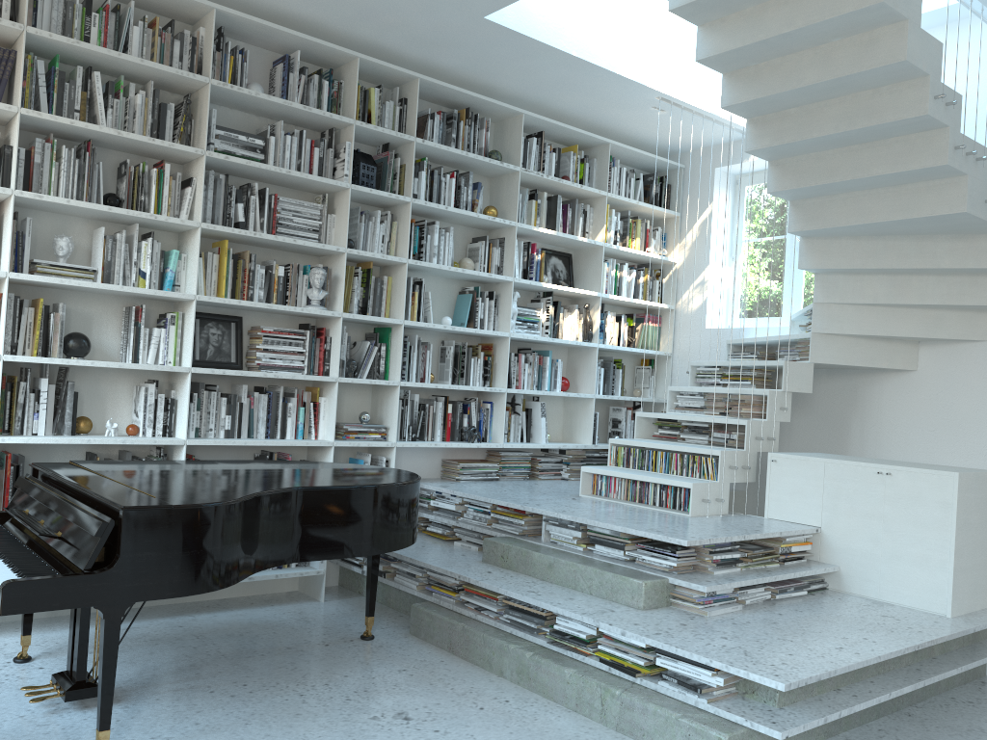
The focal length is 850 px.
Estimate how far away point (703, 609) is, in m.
3.803
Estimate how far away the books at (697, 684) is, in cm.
319.2
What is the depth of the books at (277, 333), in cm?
482.6
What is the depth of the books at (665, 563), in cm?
399.1
